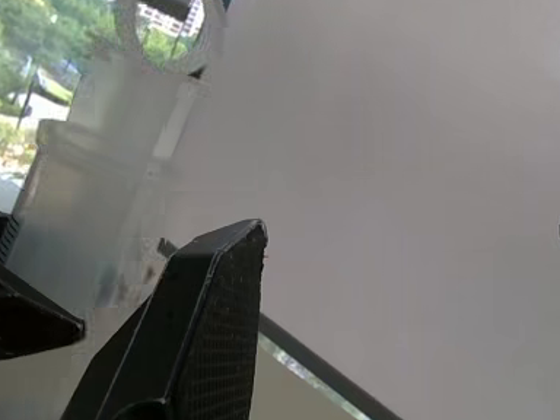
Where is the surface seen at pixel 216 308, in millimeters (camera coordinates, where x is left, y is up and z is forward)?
(8, -13, 76)

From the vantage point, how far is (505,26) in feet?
2.09

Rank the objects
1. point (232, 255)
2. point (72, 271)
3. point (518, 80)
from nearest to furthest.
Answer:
point (232, 255), point (72, 271), point (518, 80)

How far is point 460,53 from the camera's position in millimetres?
672

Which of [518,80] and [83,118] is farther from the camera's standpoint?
[518,80]

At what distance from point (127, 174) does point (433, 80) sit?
1.894ft

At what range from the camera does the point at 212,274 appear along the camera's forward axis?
7.7 cm

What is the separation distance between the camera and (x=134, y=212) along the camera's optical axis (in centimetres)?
18.9

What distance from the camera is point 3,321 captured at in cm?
16.8

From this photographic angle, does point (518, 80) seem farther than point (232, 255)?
Yes

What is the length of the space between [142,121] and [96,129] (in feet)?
0.04

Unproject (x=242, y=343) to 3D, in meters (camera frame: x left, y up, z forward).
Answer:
(0.005, -0.020, 0.086)

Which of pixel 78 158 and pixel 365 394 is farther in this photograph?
pixel 365 394

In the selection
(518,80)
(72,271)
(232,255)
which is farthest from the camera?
(518,80)

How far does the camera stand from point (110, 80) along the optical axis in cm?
18.4

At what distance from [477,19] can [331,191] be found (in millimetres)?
281

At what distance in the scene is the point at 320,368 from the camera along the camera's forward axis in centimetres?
70.5

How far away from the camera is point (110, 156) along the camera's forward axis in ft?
0.60

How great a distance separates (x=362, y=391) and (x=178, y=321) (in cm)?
67.2

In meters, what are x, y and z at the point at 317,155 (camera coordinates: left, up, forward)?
(-0.051, 0.074, 0.792)

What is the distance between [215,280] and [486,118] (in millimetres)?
630

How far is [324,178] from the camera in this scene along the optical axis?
2.563 feet
